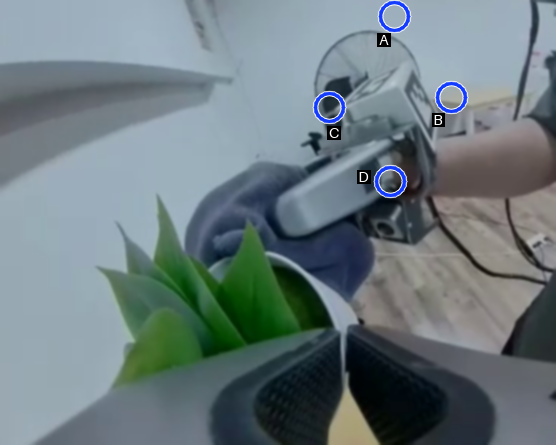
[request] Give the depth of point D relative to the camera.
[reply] 0.15 m.
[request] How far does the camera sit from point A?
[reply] 1.65 m.
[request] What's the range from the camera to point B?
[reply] 1.56 m.
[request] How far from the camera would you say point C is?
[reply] 2.11 m.
